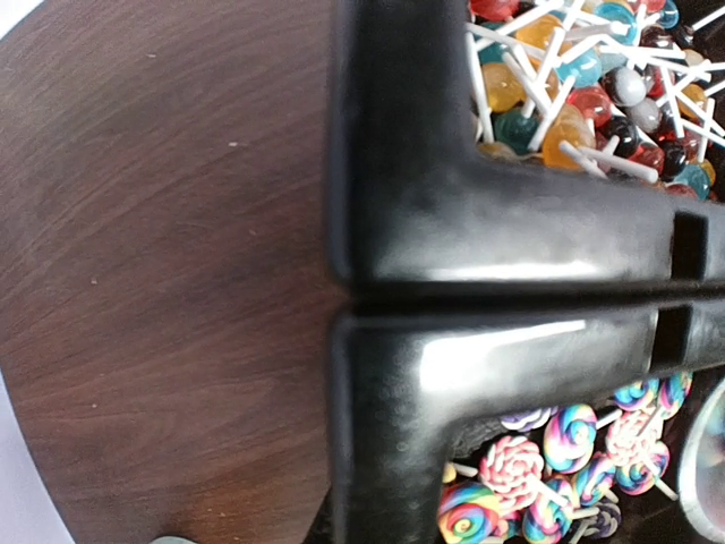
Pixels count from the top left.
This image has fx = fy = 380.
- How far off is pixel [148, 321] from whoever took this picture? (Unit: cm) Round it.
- ~21 centimeters.
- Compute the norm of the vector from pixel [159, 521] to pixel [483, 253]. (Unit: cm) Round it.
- ~29 centimeters.
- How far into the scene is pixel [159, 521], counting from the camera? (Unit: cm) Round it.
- ~21 centimeters.
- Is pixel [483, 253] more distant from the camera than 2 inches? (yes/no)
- No.
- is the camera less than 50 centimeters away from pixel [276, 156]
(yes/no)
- Yes.
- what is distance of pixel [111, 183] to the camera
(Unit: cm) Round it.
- ~21 centimeters.
